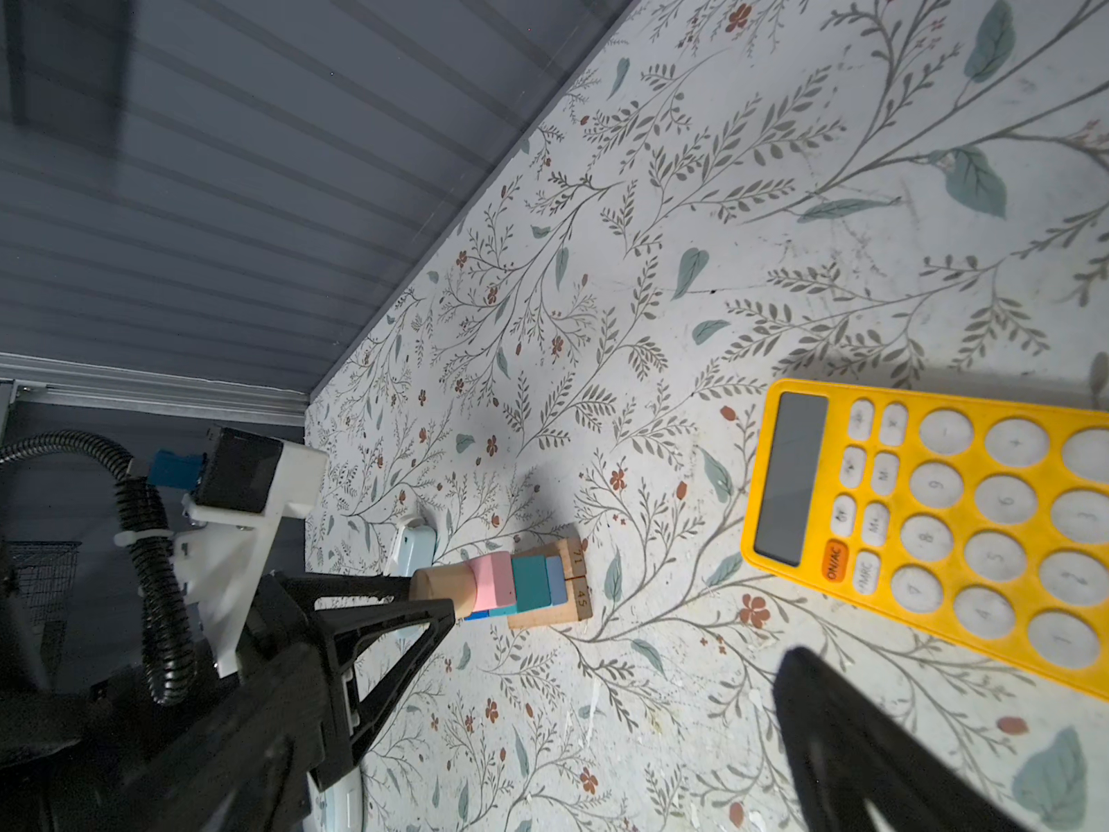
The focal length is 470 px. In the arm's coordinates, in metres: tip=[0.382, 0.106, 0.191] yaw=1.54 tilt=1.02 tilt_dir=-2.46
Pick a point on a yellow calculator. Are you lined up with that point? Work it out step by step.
Yellow calculator: pixel (988, 532)
Going straight down, the gripper lands at: (817, 592)
Gap right in the image ≈ 0.059 m
Gap up in the image ≈ 0.024 m
Image right, in the arm's axes = (cos(yaw), sin(yaw)) = (cos(1.54), sin(1.54)) = (0.031, 1.000)
Image up, in the arm's axes = (-sin(yaw), cos(yaw)) = (-1.000, 0.031)
Move = gap right · image right + gap up · image up = 0.059 · (0.031, 1.000) + 0.024 · (-1.000, 0.031) = (-0.022, 0.060) m
Target = tip + move = (0.382, 0.106) + (-0.022, 0.060) = (0.360, 0.166) m
Length of the move = √((-0.022)² + 0.060²) = 0.064 m
Lined up (within 0.02 m)? 0.064 ≥ 0.02, so no
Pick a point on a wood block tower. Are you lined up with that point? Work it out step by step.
Wood block tower: pixel (531, 582)
Going straight down, the gripper lands at: (817, 592)
Gap right in the image ≈ -0.157 m
Gap up in the image ≈ -0.006 m, ignoring height (the point only appears above the landing spot because of the viewpoint)
Image right, in the arm's axes = (cos(yaw), sin(yaw)) = (cos(1.54), sin(1.54)) = (0.031, 1.000)
Image up, in the arm's axes = (-sin(yaw), cos(yaw)) = (-1.000, 0.031)
Move = gap right · image right + gap up · image up = -0.157 · (0.031, 1.000) + (-0.006) · (-1.000, 0.031) = (0.001, -0.157) m
Target = tip + move = (0.382, 0.106) + (0.001, -0.157) = (0.383, -0.051) m
Length of the move = √(0.001² + (-0.157)²) = 0.157 m
Lined up (within 0.02 m)? 0.157 ≥ 0.02, so no
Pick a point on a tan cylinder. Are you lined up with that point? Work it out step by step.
Tan cylinder: pixel (441, 592)
Going straight down, the gripper lands at: (817, 592)
Gap right in the image ≈ -0.177 m
Gap up in the image ≈ -0.008 m
Image right, in the arm's axes = (cos(yaw), sin(yaw)) = (cos(1.54), sin(1.54)) = (0.031, 1.000)
Image up, in the arm's axes = (-sin(yaw), cos(yaw)) = (-1.000, 0.031)
Move = gap right · image right + gap up · image up = -0.177 · (0.031, 1.000) + (-0.008) · (-1.000, 0.031) = (0.003, -0.177) m
Target = tip + move = (0.382, 0.106) + (0.003, -0.177) = (0.385, -0.071) m
Length of the move = √(0.003² + (-0.177)²) = 0.177 m
Lined up (within 0.02 m)? 0.177 ≥ 0.02, so no
